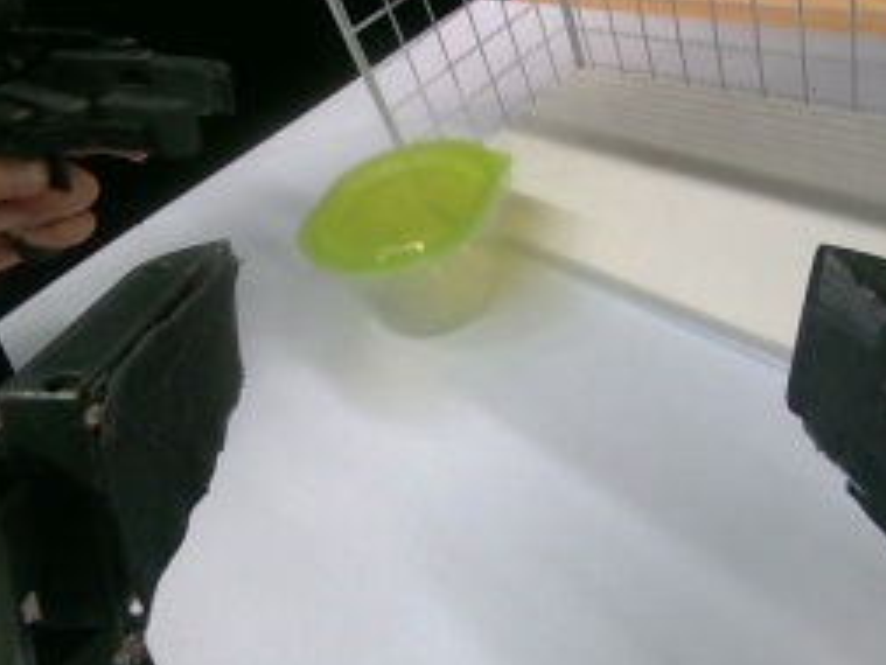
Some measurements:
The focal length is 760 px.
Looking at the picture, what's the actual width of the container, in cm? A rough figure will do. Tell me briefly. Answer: Looks like 10 cm.
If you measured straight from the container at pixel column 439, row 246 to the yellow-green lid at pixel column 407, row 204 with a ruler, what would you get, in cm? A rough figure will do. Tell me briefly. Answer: Approximately 7 cm.
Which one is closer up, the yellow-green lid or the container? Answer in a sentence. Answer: The container is closest.
